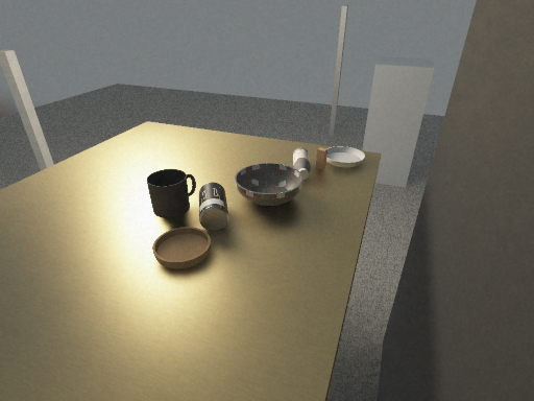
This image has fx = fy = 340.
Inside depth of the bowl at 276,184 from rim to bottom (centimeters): 5.0 centimetres
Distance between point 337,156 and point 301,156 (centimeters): 17.5 centimetres
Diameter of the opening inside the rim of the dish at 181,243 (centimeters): 10.8 centimetres
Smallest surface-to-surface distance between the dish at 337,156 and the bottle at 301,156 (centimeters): 5.3 centimetres
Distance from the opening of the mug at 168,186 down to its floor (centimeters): 8.4 centimetres
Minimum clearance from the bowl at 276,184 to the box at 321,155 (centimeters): 14.1 centimetres
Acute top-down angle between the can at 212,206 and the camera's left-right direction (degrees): 80 degrees
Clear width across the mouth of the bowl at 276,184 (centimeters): 16.9 centimetres
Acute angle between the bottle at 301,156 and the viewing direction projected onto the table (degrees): 2 degrees
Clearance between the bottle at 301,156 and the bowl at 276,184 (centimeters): 3.0 centimetres
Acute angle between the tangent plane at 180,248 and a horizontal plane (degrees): 0 degrees
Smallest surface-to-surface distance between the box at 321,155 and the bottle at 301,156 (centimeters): 2.1 centimetres
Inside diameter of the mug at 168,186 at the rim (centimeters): 9.0 centimetres
